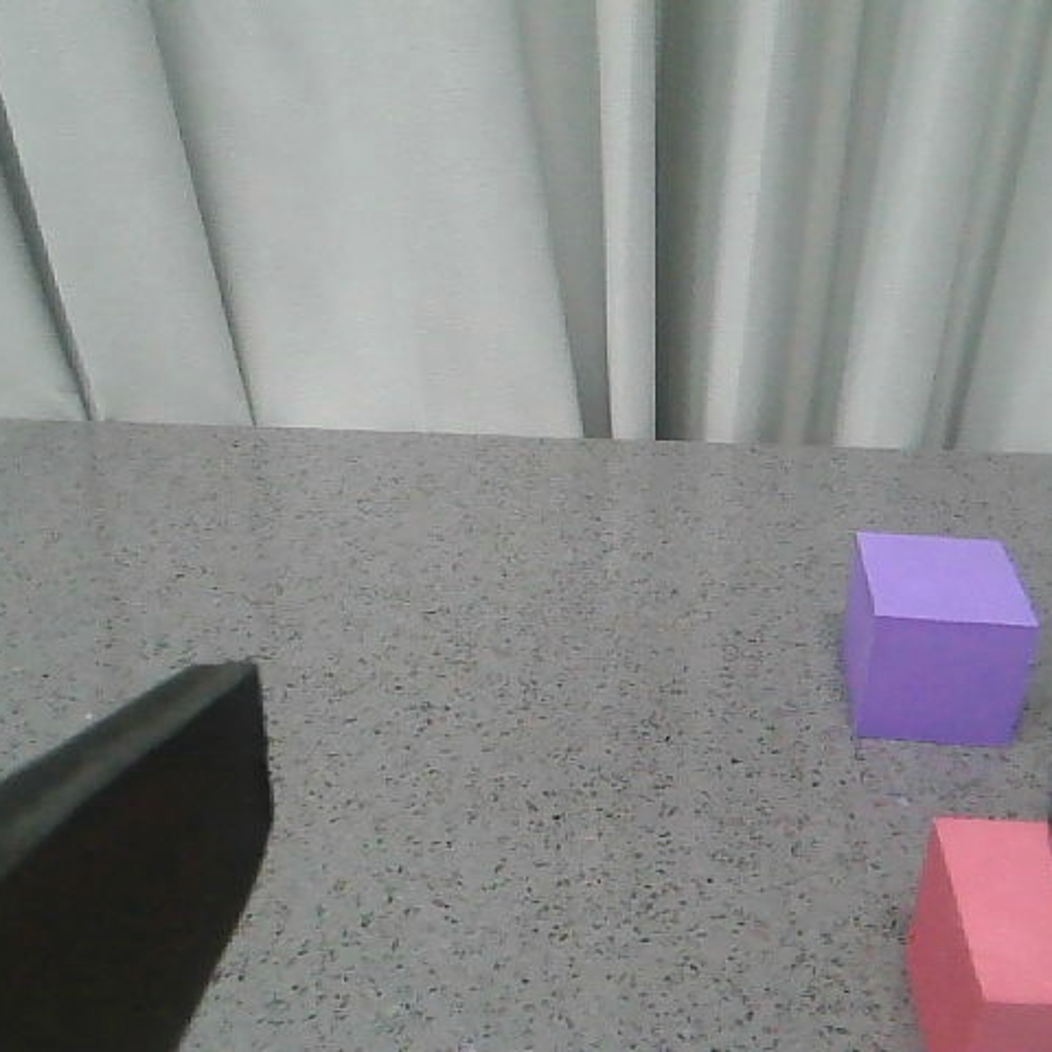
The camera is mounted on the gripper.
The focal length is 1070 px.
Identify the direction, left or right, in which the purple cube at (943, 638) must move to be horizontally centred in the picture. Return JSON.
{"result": "left"}
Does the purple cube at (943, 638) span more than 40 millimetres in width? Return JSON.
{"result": true}
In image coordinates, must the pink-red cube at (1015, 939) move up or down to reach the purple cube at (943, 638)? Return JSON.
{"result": "up"}
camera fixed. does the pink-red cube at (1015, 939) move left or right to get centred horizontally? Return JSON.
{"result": "left"}
